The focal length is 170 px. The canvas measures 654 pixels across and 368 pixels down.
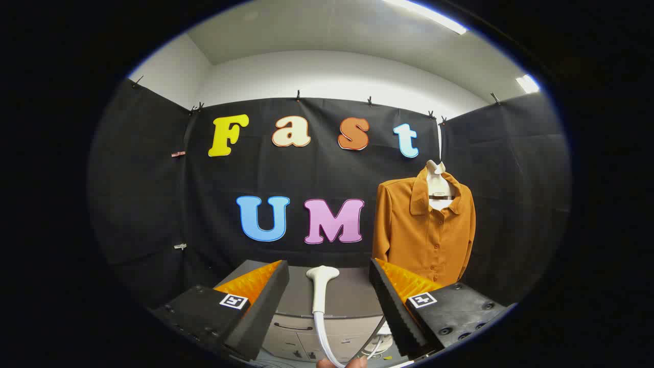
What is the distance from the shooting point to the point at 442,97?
116.9 centimetres

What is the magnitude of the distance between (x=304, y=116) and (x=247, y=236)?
0.961 metres

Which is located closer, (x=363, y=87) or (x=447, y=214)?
(x=447, y=214)

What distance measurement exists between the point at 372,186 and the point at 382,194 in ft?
1.830

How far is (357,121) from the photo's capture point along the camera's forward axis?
103.7cm

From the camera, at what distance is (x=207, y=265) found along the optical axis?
2.880ft

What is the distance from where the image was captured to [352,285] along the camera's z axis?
491 mm

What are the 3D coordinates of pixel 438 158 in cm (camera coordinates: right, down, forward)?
(87.6, -29.9, 113.3)

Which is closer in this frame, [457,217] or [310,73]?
[457,217]

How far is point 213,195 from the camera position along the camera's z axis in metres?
0.895

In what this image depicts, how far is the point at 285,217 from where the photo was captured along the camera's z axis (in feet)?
3.190

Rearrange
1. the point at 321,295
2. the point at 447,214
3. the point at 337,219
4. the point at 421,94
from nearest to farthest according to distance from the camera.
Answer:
the point at 321,295
the point at 447,214
the point at 337,219
the point at 421,94

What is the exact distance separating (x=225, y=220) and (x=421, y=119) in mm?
1700

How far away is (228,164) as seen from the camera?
91.3 centimetres

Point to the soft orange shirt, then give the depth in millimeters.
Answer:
(421, 232), 464 millimeters

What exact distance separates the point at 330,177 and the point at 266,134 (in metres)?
0.522

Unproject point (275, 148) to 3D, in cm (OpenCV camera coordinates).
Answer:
(-34.1, -29.5, 96.2)

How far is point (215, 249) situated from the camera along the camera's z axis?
0.895 metres
